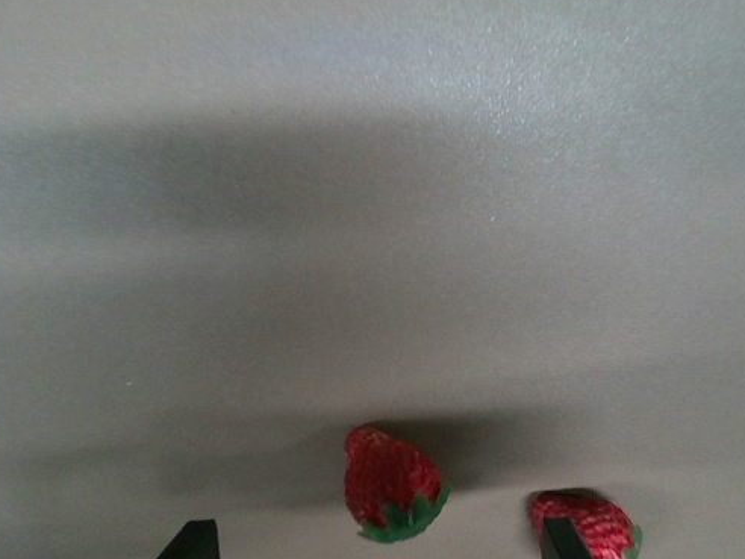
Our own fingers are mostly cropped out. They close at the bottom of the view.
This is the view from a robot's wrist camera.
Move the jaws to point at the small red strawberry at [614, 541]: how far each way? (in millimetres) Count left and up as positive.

(-72, -13)

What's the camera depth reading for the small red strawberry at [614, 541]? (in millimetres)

185

